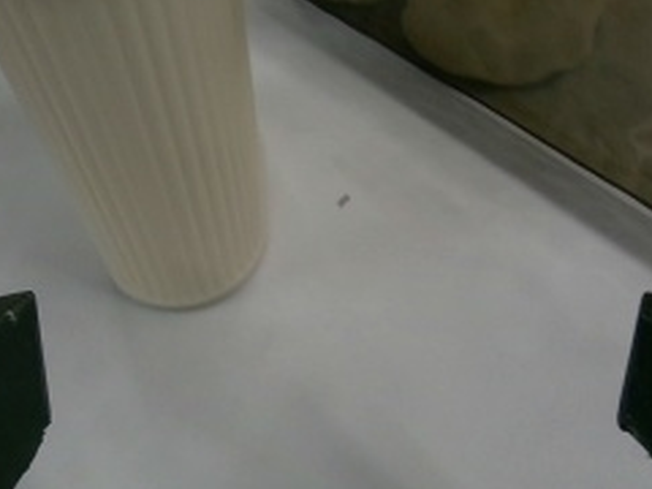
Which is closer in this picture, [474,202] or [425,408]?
[425,408]

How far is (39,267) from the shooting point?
20.2 centimetres

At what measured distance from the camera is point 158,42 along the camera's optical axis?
126mm

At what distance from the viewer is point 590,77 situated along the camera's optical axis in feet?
0.663

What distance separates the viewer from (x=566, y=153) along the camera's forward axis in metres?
0.227

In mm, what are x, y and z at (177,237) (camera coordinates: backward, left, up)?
(-168, 43, 2)

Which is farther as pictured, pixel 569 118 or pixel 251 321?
pixel 569 118

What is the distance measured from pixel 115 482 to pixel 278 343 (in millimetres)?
63

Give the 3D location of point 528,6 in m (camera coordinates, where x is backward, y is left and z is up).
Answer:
(-0.204, -0.066, 0.078)

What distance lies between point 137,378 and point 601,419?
0.137 meters

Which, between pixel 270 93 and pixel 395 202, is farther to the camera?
pixel 270 93

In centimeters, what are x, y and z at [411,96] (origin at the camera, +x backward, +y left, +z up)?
(-25.2, -3.5, 6.1)

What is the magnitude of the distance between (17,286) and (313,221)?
106mm

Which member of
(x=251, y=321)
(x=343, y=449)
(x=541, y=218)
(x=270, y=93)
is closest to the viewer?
(x=343, y=449)

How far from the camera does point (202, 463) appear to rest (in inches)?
6.40

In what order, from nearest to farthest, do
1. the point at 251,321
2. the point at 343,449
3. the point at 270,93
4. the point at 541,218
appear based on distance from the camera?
the point at 343,449, the point at 251,321, the point at 541,218, the point at 270,93

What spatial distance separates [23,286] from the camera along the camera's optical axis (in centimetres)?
19.7

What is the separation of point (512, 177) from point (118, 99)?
0.488 feet

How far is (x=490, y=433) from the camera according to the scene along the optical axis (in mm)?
169

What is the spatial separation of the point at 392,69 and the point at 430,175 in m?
0.062

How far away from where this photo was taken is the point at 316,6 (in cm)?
28.9

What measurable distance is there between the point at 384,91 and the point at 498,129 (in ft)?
0.161

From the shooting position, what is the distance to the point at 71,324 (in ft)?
0.619
